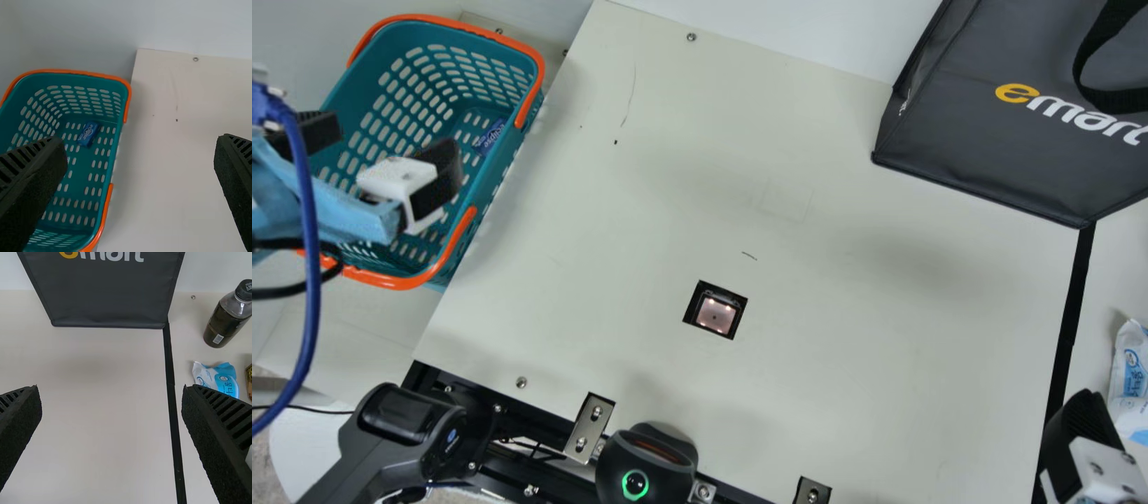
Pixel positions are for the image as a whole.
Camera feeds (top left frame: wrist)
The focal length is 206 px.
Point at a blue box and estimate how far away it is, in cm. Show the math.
Position in the image: (90, 134)
Edges: (82, 145), (94, 122)
Size in the image = √((94 - 82)² + (145 - 122)²) = 26 px
True size ≈ 7.8 cm
Distance = focal length × true size / size in the image = 206 × 7.8 / 26 = 61.8 cm
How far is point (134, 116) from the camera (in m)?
0.500
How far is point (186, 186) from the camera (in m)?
0.429
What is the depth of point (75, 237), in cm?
45.0
